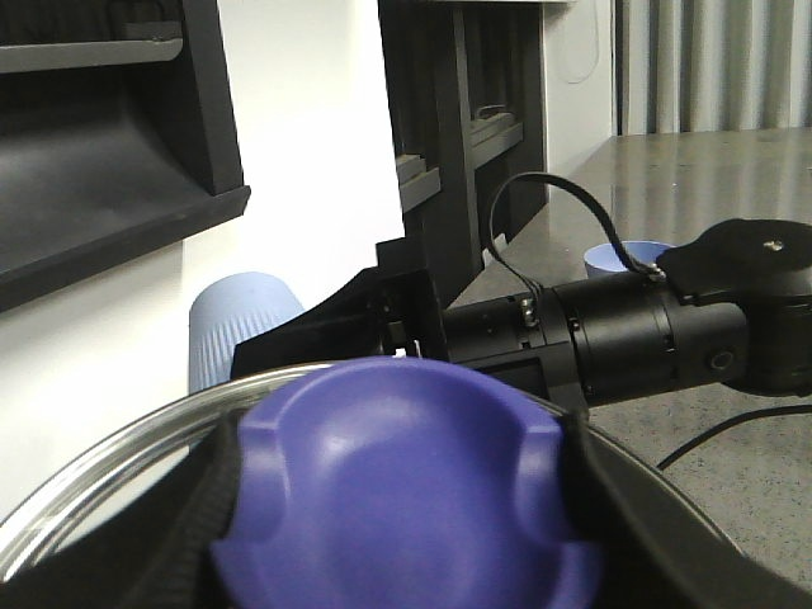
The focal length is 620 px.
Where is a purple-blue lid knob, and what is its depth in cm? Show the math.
Position in the image: (399, 482)
Opposite edges: (241, 483), (558, 483)
Size in the image = 558 - 241 = 317 px
Real size ~ 4.7 cm
Distance from the camera = focal length * real size / size in the image = 620 * 4.7 / 317 = 9.2 cm
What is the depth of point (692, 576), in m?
0.062
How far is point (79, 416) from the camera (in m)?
0.447
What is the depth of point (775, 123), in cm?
226.1
